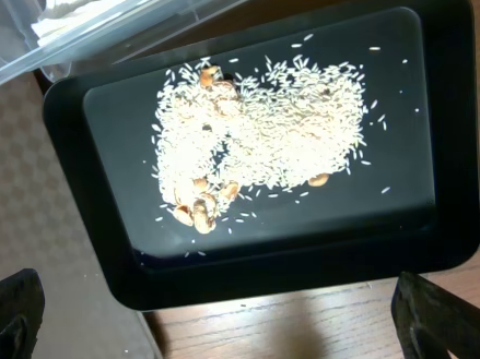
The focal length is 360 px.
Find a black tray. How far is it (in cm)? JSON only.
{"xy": [359, 234], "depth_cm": 28.5}
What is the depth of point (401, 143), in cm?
25.7
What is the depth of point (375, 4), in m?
0.22
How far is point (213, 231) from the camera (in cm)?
29.8
